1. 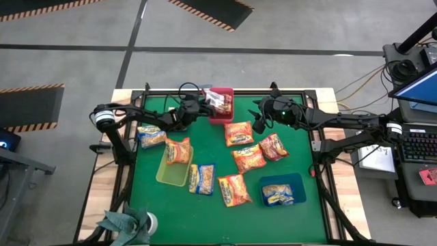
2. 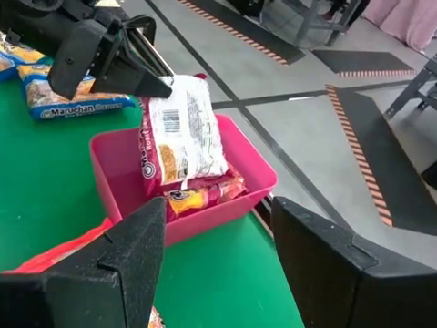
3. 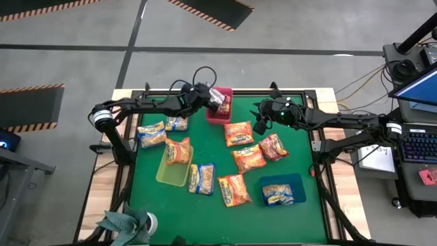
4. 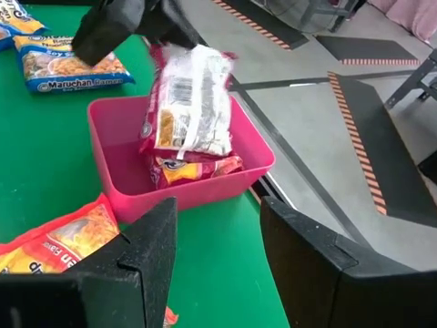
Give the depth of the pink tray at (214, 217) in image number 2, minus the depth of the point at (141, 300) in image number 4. 0.255 m
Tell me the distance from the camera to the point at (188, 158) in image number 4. 0.307 m
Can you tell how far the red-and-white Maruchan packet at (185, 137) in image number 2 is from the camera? 0.314 m
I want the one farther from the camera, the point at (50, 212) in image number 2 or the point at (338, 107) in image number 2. The point at (338, 107) in image number 2
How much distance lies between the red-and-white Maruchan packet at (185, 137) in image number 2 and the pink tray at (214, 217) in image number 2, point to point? 0.090 m
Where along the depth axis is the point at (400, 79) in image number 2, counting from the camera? 3.302 m
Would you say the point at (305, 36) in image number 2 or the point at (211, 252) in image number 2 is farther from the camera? The point at (305, 36) in image number 2
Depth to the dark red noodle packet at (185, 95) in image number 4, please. 0.305 m
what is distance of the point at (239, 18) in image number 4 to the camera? 2.740 m
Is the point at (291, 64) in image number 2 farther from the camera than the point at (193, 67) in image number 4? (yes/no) Yes
